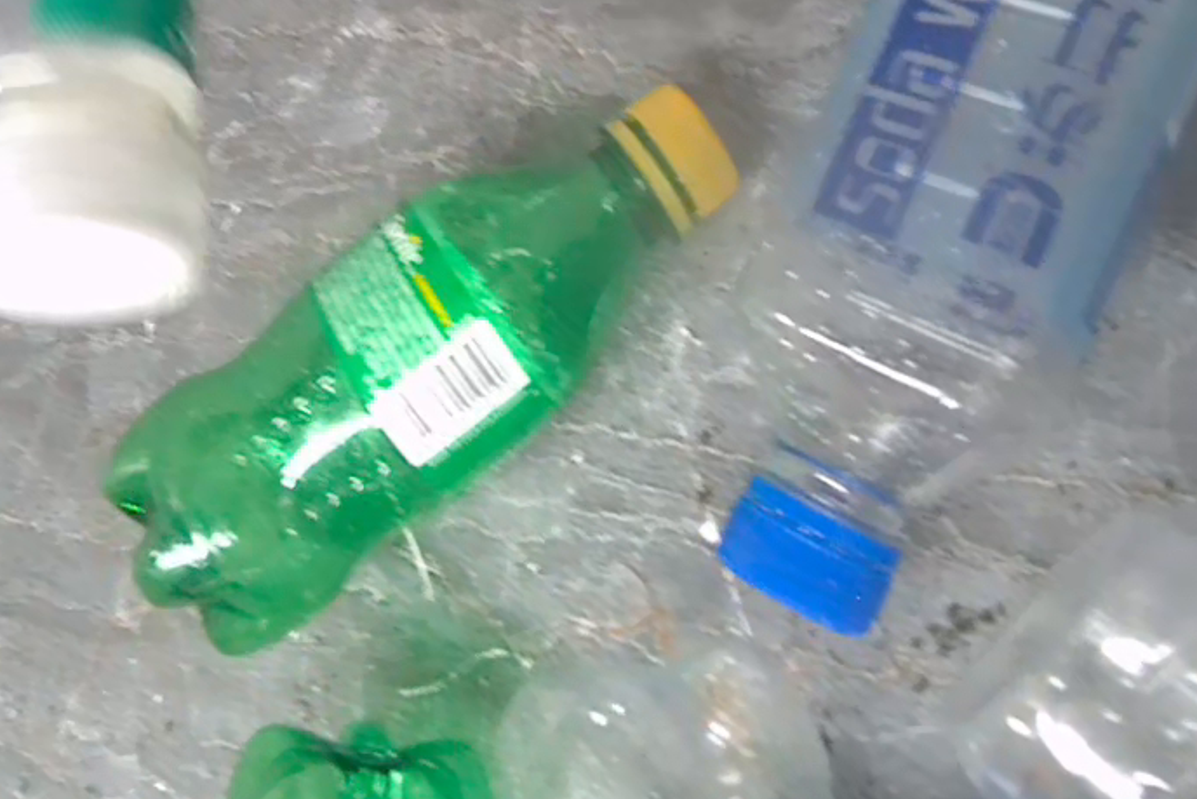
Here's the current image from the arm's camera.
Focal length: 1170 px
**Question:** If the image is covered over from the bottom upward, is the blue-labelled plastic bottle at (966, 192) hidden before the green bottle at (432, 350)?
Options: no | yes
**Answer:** no

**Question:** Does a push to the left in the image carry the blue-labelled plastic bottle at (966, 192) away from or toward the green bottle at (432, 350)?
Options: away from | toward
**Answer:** toward

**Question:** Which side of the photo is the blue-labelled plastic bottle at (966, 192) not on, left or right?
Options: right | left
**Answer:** left

